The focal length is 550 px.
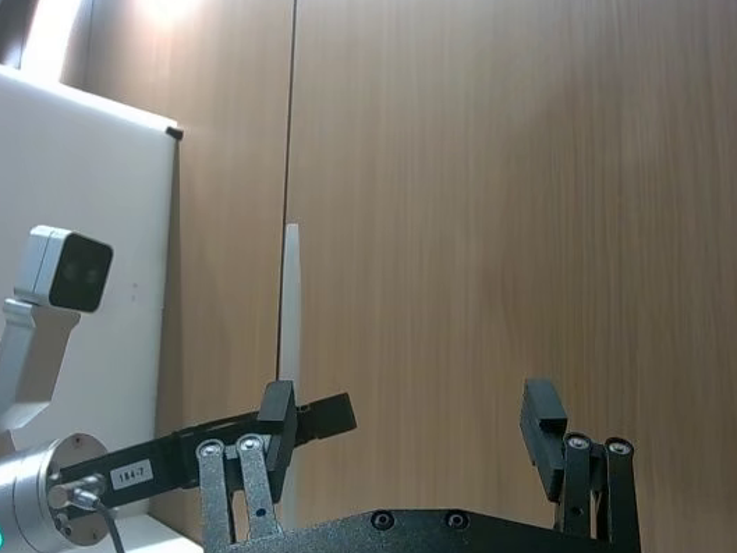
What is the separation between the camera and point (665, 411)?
1.181 feet

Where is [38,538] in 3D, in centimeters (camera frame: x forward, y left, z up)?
(26.4, 16.1, -12.8)

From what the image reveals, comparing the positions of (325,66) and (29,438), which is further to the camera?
(29,438)

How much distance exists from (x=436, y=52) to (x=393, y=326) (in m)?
0.278

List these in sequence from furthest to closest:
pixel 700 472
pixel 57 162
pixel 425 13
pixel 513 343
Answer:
pixel 57 162 > pixel 425 13 > pixel 513 343 > pixel 700 472

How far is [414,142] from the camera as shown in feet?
1.826

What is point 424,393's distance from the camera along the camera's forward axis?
515 millimetres

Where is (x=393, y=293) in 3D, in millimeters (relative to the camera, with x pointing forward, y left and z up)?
(557, -25, -17)

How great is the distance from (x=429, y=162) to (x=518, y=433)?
0.873 ft

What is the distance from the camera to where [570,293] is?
0.418 metres

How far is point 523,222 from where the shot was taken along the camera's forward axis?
0.456 metres

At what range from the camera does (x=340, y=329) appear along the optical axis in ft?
2.006

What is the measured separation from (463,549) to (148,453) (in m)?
0.198

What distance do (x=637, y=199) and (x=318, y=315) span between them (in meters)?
0.372

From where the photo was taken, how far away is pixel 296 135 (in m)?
0.712

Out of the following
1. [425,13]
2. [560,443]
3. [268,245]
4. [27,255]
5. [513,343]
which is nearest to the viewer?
[560,443]

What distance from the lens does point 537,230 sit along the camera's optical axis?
44.5 cm

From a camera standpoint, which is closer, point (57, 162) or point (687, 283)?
point (687, 283)

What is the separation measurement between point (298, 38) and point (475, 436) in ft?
1.830

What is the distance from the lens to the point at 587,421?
0.398 m

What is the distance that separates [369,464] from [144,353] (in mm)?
531

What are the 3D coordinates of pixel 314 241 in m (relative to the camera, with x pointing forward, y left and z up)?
(0.663, 0.065, 0.042)

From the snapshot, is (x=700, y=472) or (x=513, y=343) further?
(x=513, y=343)
